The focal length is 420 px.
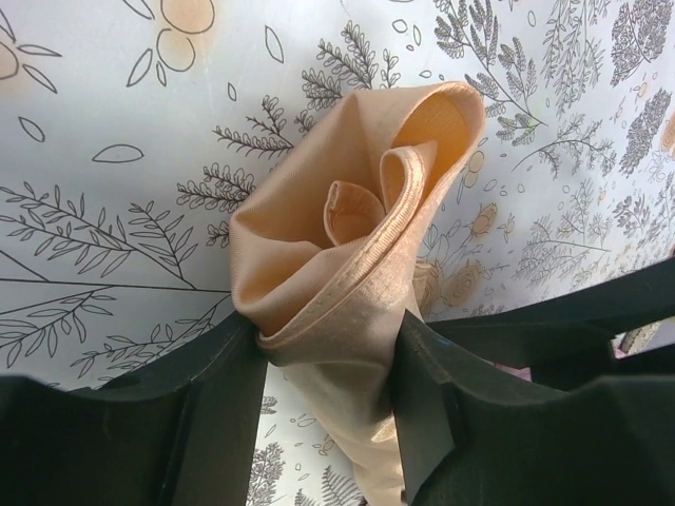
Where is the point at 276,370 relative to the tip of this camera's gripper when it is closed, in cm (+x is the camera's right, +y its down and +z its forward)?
(-2.0, 2.9, 2.3)

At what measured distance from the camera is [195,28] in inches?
3.96

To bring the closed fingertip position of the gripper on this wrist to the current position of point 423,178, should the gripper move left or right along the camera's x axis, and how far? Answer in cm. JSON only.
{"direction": "right", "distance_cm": 2.5}

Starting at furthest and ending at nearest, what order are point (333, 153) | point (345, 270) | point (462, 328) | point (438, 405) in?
point (462, 328)
point (333, 153)
point (345, 270)
point (438, 405)

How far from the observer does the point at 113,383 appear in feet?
0.24

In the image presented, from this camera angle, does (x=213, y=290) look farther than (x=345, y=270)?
Yes

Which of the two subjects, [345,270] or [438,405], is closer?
[438,405]

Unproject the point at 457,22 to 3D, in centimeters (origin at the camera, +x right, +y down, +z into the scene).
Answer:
(4.6, -8.5, 14.8)

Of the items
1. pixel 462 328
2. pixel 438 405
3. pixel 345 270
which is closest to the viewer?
pixel 438 405

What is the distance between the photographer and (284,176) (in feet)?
0.41

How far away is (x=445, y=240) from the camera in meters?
0.20

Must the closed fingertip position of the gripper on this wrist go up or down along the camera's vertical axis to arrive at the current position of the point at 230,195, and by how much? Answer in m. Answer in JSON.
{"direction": "up", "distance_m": 0.037}

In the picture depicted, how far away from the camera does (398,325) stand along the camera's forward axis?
11.6cm

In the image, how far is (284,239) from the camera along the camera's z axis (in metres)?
0.13

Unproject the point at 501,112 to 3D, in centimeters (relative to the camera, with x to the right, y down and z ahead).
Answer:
(7.8, -6.6, 18.6)

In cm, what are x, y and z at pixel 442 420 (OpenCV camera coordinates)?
(1.9, 2.8, 7.0)

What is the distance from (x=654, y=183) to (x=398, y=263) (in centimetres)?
37.3

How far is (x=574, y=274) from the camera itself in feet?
1.10

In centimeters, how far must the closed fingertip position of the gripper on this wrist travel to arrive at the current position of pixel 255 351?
3.7

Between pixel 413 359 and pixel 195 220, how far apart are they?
73 mm

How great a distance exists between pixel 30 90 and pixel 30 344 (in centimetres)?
6.5

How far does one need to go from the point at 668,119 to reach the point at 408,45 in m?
0.29

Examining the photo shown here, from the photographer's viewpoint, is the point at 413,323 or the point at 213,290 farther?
the point at 213,290

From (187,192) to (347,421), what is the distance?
9.0 cm

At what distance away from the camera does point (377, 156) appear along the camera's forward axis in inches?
4.67

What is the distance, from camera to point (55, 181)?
0.10 meters

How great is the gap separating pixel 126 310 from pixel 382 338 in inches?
2.97
